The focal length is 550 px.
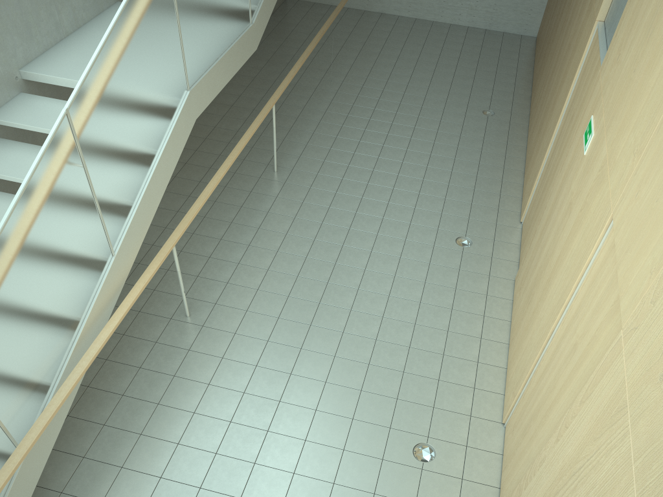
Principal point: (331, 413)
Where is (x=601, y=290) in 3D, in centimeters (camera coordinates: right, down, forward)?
(148, -67, 301)

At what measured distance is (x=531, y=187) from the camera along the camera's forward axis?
624 centimetres

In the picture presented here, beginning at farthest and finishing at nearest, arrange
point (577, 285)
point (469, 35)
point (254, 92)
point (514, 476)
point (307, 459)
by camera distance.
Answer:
point (469, 35), point (254, 92), point (307, 459), point (514, 476), point (577, 285)

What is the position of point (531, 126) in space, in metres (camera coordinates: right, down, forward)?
(2.76, -3.96, 7.59)

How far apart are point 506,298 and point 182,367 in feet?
10.9

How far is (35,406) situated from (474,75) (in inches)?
340

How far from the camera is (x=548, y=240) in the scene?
461cm

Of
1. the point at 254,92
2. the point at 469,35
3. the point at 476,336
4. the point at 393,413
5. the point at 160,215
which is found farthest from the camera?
the point at 469,35

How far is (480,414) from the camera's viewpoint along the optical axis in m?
4.75

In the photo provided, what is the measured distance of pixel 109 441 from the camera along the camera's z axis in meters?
4.39

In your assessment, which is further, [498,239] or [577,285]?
[498,239]

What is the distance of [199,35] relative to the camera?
448 cm

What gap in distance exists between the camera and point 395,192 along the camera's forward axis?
671 cm

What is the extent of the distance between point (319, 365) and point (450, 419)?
4.14ft

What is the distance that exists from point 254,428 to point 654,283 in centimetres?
308

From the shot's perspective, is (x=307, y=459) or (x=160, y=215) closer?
(x=307, y=459)

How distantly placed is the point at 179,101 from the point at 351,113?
4.15 metres

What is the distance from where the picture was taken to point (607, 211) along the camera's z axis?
3144 millimetres

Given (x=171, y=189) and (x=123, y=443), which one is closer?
(x=123, y=443)

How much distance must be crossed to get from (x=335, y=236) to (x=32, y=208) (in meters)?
3.58

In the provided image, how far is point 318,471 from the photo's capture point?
433 centimetres

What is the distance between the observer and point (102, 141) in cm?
358

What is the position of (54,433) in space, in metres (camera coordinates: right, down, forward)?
(-1.90, 0.14, 3.77)
